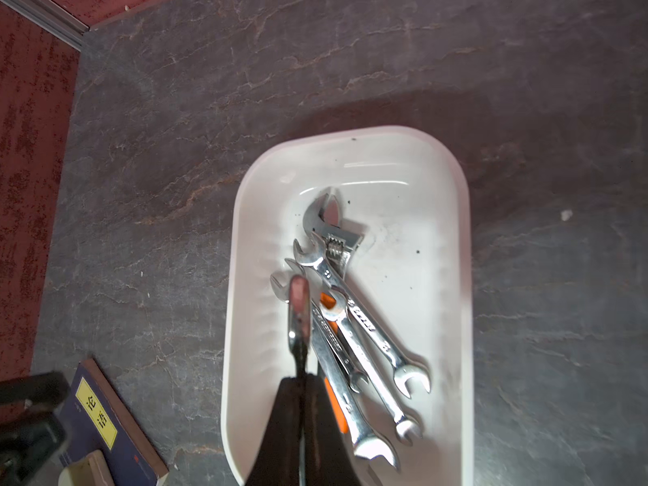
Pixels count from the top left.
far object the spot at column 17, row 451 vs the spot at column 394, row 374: spot at column 394, row 374
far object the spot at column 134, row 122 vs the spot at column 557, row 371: spot at column 134, row 122
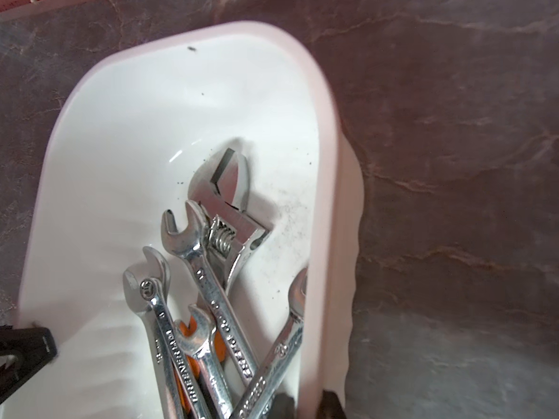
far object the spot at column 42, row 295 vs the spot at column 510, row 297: spot at column 42, row 295
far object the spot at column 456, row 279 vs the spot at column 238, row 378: spot at column 238, row 378
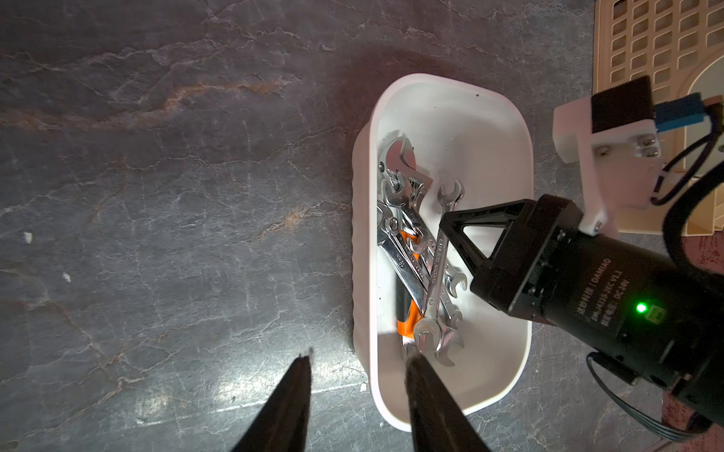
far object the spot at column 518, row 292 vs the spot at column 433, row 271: spot at column 433, row 271
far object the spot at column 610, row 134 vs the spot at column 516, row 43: spot at column 516, row 43
